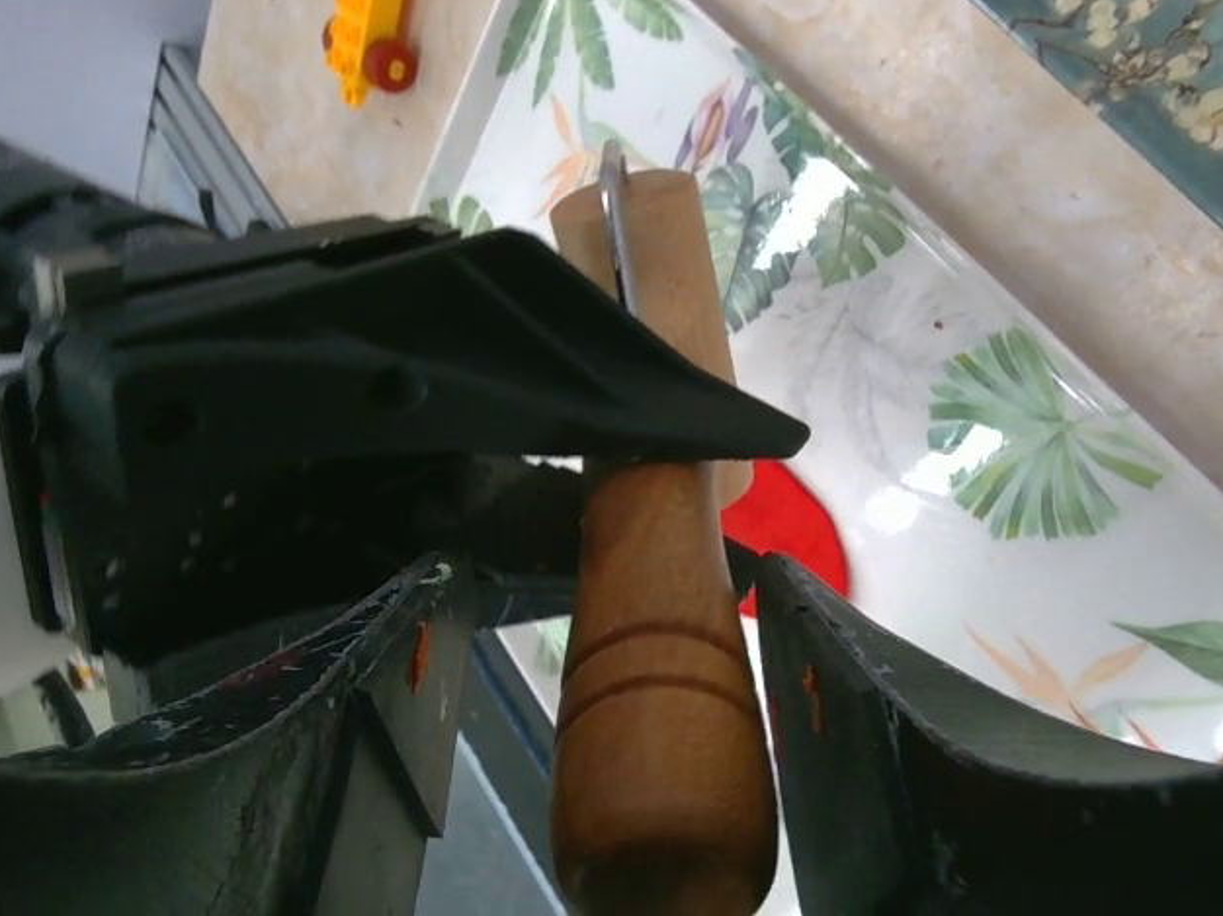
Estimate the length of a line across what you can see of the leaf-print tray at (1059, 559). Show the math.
Actual size: about 10.0 cm
Edge pixels: (830, 510), (1017, 305)
Size in pixels = sqrt((1017 - 830)^2 + (510 - 305)^2) = 277 px
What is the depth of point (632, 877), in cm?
10.0
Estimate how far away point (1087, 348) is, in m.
0.261
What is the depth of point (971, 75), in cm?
27.3
